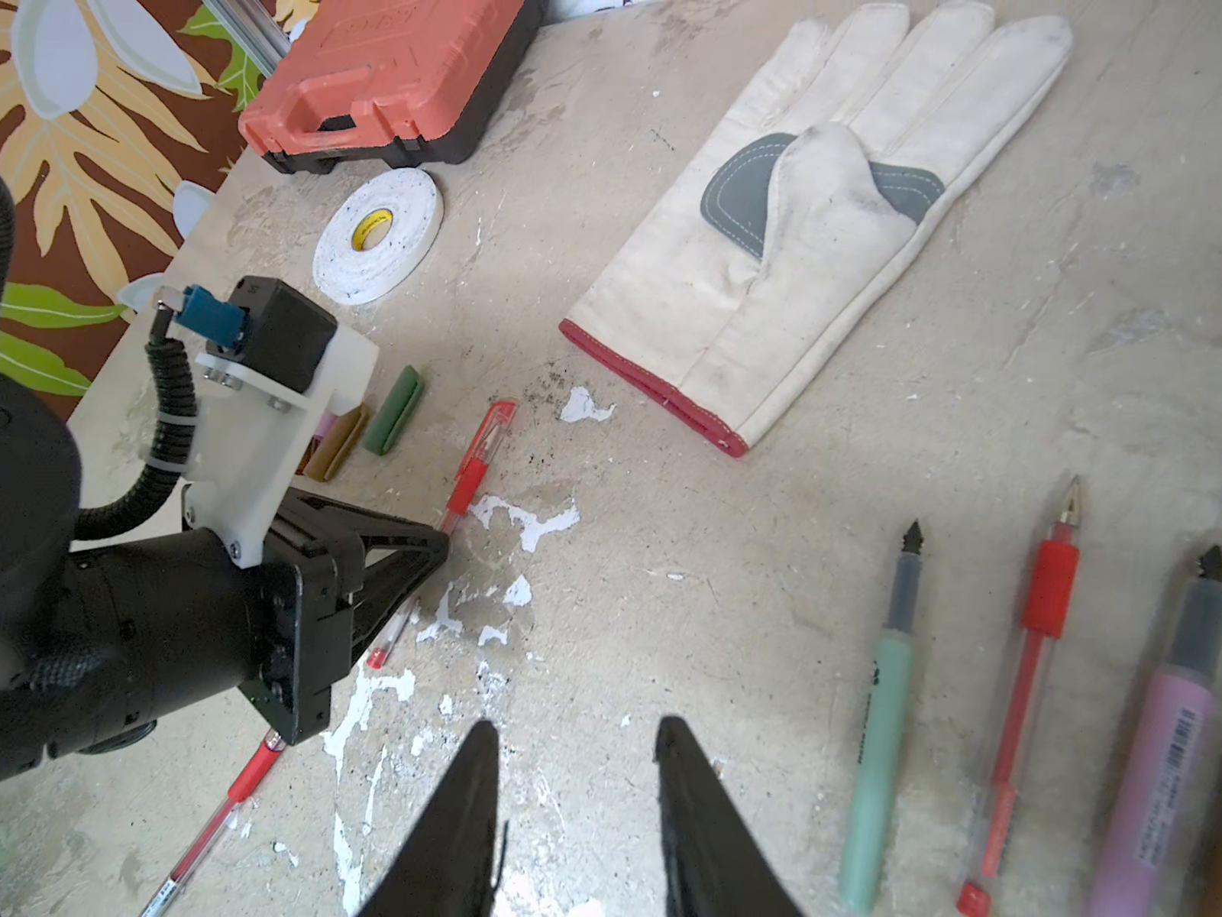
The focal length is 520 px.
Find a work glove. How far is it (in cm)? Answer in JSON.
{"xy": [875, 116], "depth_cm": 26.1}
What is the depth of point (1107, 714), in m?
0.159
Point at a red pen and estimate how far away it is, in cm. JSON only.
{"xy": [489, 441], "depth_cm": 29.0}
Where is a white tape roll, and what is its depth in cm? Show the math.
Location: (382, 231)
Edges: (329, 295), (429, 176)
Span in pixels = sqrt((429 - 329)^2 + (295 - 176)^2) = 155 px
Actual span ≈ 11.7 cm
Depth = focal length * actual span / span in pixels = 520 * 11.7 / 155 = 39.3 cm
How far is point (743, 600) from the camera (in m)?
0.212
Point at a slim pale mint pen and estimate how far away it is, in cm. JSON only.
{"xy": [886, 717], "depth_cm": 17.2}
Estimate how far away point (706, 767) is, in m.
0.079
